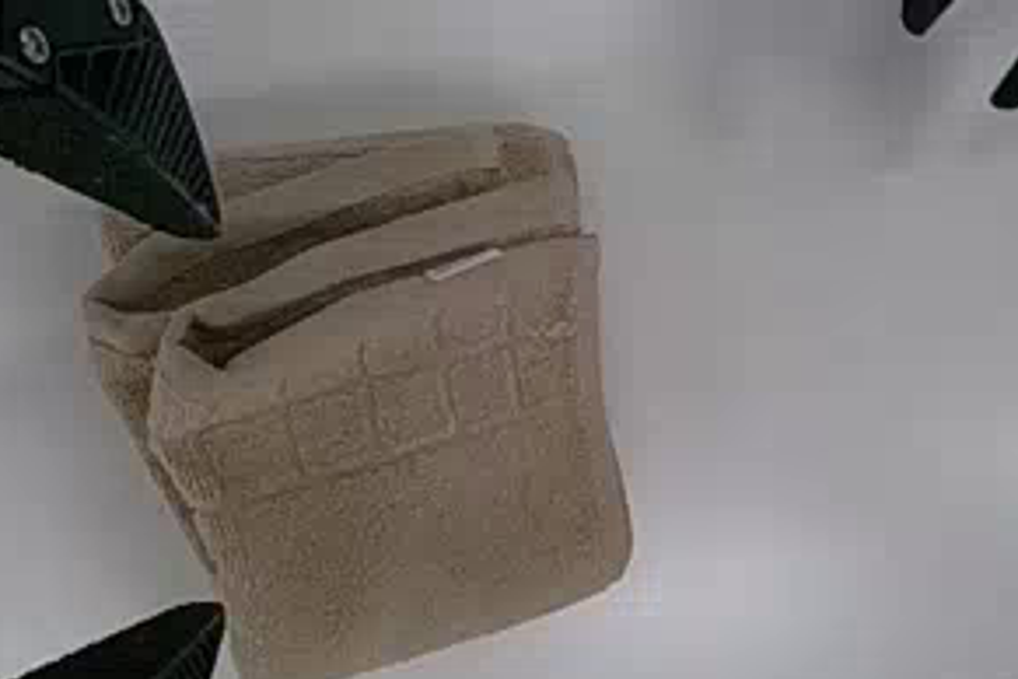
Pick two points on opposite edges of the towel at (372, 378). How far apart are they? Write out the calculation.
Real size: about 19.6 cm
Edge pixels: (294, 149), (462, 639)
Apparent size = sqrt((462 - 294)^2 + (639 - 149)^2) = 518 px
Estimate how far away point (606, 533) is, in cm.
32.6
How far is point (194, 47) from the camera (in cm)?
26.0
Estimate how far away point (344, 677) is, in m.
0.287
